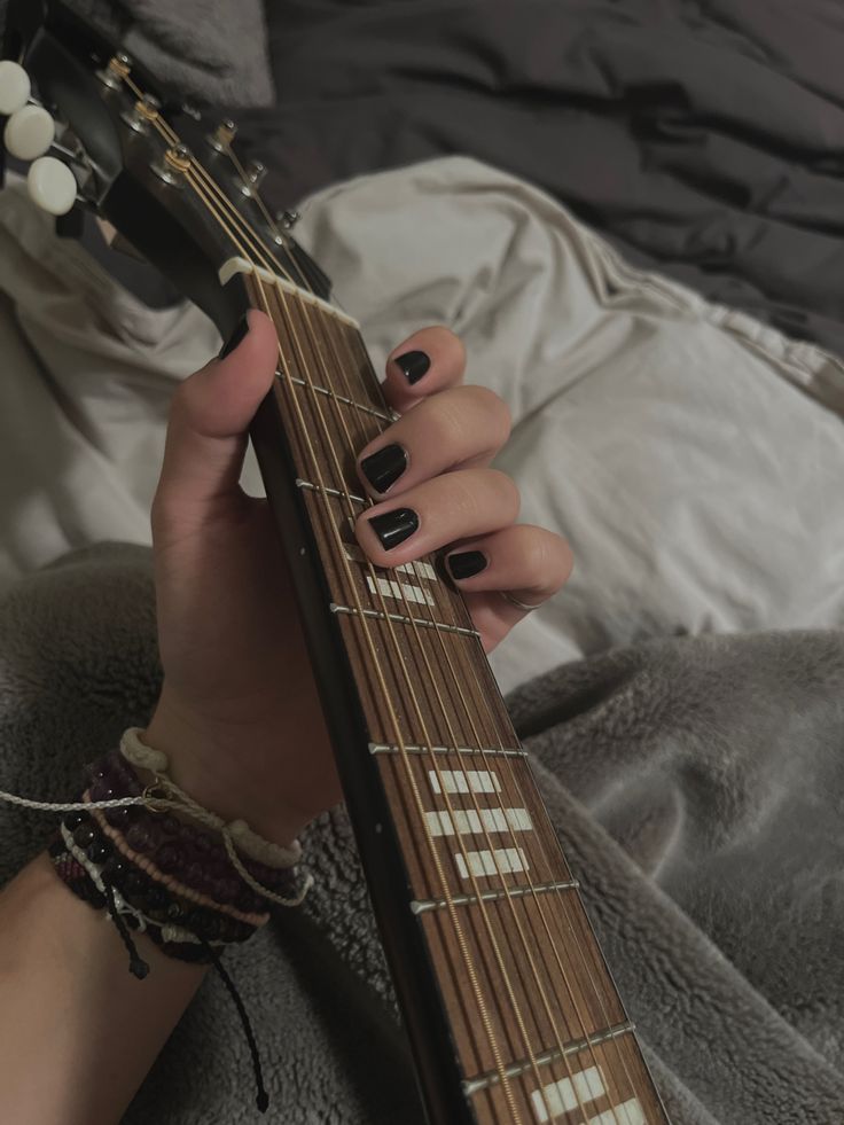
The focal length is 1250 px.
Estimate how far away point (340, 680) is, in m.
0.293
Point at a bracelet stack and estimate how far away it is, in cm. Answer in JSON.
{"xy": [169, 861], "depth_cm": 34.4}
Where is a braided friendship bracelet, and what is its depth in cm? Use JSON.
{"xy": [198, 812], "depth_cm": 35.4}
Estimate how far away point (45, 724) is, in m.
0.384
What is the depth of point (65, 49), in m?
0.384
